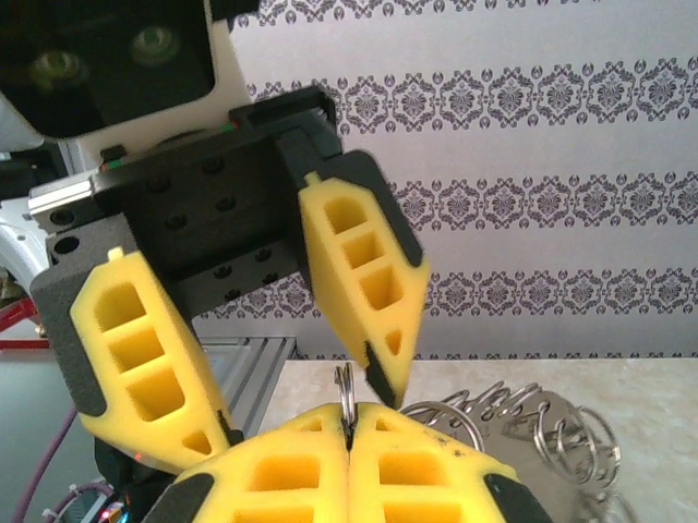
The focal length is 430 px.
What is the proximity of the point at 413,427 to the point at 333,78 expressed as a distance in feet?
1.751

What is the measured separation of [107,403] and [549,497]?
349 millimetres

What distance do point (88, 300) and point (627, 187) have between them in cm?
63.7

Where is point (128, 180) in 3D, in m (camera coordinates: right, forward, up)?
(-0.061, 0.118, 0.024)

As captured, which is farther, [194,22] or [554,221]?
[554,221]

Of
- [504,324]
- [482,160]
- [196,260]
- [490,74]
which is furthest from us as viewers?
[504,324]

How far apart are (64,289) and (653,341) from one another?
744 mm

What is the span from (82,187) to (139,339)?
0.052 metres

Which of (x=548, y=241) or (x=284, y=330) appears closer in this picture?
(x=548, y=241)

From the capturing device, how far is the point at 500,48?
51.5cm

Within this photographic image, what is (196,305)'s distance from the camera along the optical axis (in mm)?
160

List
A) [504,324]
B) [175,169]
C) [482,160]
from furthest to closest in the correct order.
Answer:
[504,324] → [482,160] → [175,169]

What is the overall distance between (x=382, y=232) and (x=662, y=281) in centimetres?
64.4

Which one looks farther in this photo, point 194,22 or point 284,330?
point 284,330

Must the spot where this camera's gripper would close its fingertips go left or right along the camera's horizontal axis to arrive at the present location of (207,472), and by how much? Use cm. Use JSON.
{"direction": "left", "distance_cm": 2.2}

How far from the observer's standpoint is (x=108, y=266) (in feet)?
0.354

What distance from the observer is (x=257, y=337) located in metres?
0.674

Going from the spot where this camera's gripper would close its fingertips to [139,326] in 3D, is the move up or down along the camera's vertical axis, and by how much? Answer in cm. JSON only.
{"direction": "up", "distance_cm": 2.1}

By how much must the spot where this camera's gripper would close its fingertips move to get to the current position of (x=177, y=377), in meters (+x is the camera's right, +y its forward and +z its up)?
(-0.041, 0.006, 0.009)

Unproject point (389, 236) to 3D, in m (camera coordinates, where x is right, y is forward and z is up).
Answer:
(0.011, 0.121, 0.008)

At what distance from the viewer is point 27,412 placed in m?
0.530

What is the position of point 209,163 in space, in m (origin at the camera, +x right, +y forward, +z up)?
(-0.041, 0.126, 0.030)

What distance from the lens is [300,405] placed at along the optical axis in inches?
20.24

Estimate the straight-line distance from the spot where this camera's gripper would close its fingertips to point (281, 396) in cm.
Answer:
46.7

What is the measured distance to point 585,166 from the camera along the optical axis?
0.555m

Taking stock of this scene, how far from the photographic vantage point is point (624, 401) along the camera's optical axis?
0.489 m

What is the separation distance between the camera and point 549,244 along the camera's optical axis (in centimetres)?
59.3
